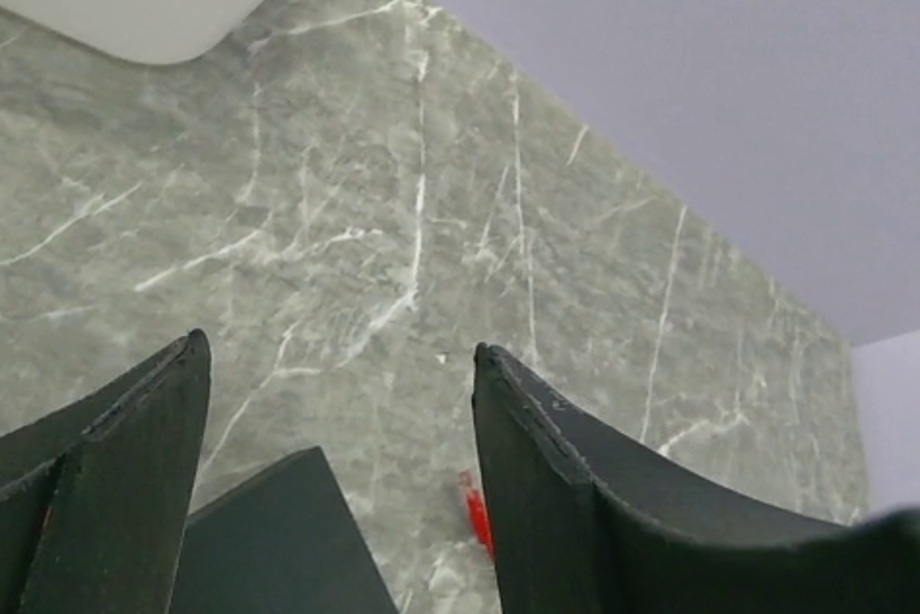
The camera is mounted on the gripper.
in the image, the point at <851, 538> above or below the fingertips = below
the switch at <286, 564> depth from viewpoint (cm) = 34.2
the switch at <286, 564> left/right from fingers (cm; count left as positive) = 3.2
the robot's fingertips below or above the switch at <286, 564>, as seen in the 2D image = above
